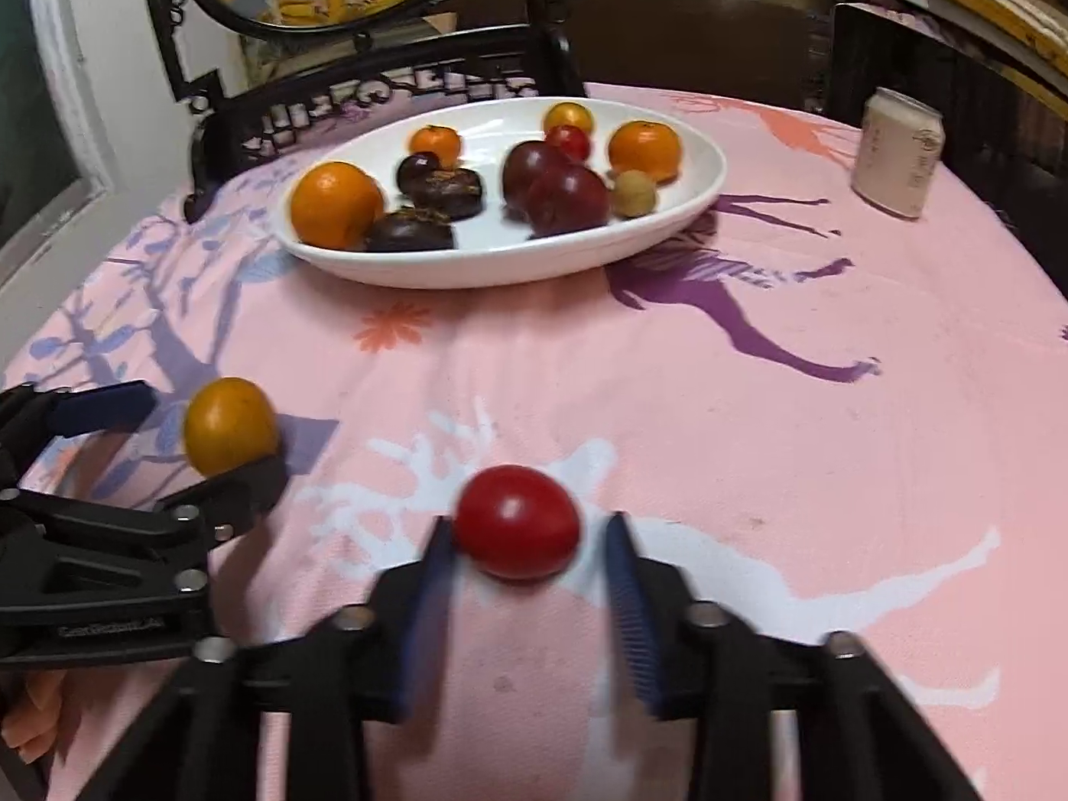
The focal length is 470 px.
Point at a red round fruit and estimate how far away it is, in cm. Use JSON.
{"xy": [517, 523], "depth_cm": 10.9}
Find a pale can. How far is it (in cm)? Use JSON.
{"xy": [894, 184], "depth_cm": 23.0}
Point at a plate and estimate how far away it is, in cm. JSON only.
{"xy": [495, 254], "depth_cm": 15.4}
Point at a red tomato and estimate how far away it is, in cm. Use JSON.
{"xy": [572, 140], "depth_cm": 24.8}
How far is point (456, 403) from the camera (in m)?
0.160
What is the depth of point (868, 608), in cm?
10.0
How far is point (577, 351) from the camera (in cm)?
17.3
